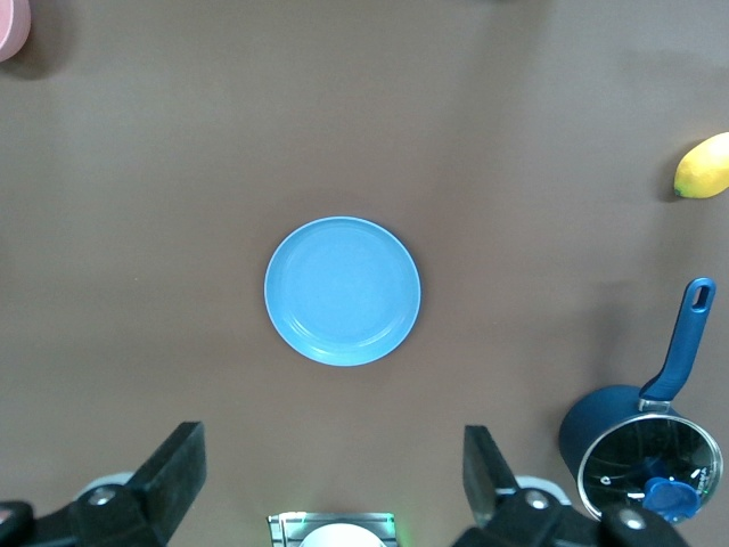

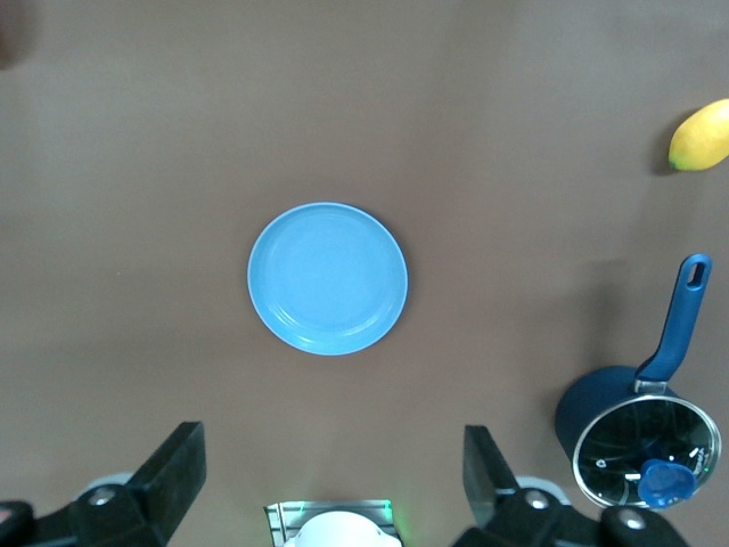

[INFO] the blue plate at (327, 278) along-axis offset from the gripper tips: 0.403 meters.
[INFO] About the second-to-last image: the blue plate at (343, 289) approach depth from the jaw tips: 0.415 meters.
